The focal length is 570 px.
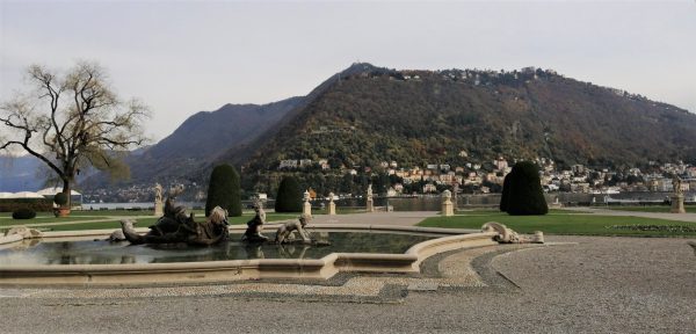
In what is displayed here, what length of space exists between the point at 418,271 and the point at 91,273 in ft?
20.1

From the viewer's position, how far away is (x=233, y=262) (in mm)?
10383

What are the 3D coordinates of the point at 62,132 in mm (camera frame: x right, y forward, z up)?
(-22533, 44531, 2697)

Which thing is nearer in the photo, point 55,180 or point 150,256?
point 150,256

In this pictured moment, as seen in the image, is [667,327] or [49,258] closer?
[667,327]

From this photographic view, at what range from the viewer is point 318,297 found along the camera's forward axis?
28.7ft

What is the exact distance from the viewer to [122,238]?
55.0 ft

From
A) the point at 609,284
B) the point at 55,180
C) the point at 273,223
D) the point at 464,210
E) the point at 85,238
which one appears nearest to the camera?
the point at 609,284

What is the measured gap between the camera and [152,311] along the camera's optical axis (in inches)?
310

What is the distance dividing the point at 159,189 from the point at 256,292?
31693 millimetres

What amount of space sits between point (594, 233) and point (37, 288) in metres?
17.4

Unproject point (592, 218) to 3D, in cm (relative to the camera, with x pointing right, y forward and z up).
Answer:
(1180, 2731, -249)

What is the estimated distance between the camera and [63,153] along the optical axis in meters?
44.5

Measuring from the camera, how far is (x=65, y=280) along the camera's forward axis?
10203 mm

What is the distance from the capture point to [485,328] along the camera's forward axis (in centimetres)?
679

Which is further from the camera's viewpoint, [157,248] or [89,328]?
[157,248]

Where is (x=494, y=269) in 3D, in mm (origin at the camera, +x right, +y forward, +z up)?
(3011, 11594, -2106)

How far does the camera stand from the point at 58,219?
107ft

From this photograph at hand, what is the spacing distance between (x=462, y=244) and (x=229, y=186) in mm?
19531

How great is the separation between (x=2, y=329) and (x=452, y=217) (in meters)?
24.5

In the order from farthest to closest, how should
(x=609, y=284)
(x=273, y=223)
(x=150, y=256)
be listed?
(x=273, y=223)
(x=150, y=256)
(x=609, y=284)

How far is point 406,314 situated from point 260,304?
2.22 m

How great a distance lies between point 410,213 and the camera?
1451 inches
